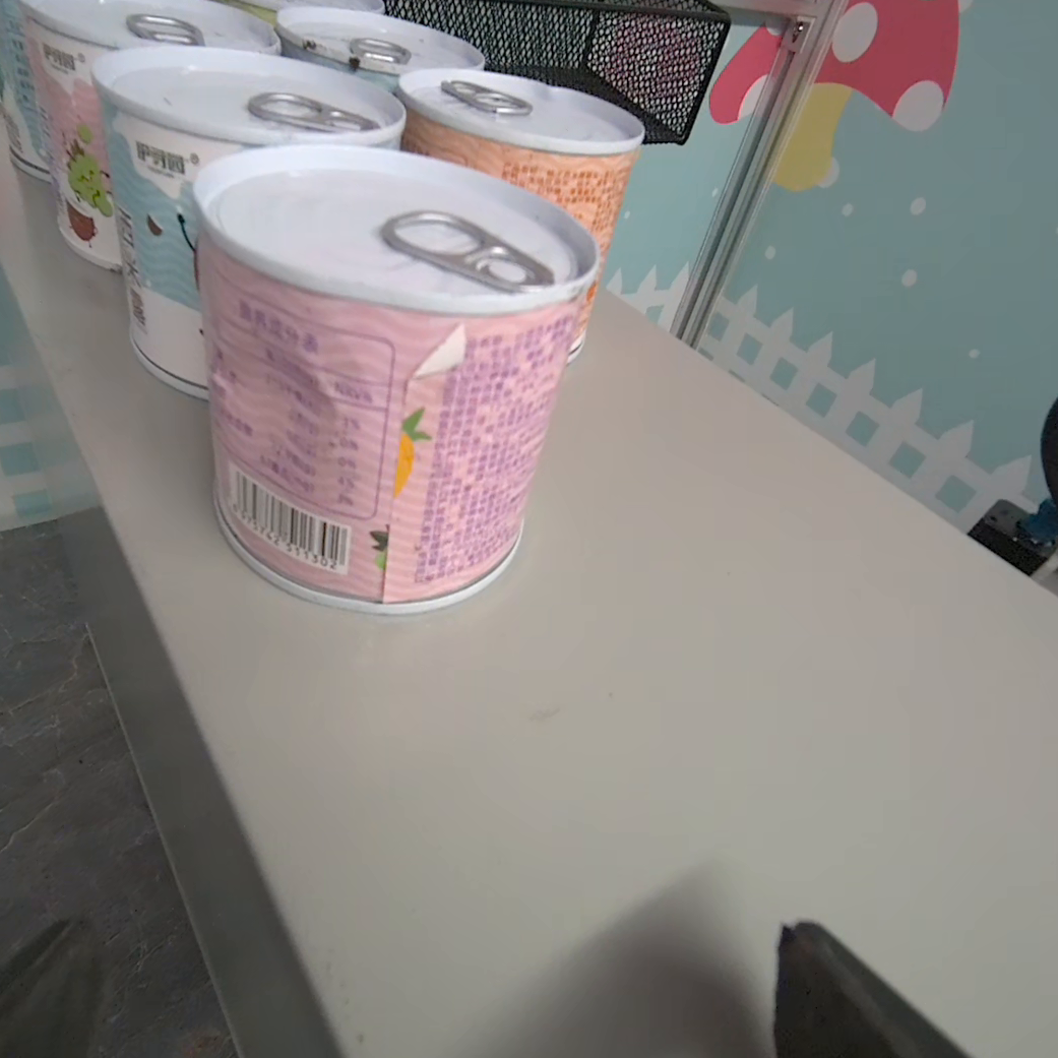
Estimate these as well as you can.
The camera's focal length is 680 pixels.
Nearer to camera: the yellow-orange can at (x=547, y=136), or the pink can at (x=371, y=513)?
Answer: pink can
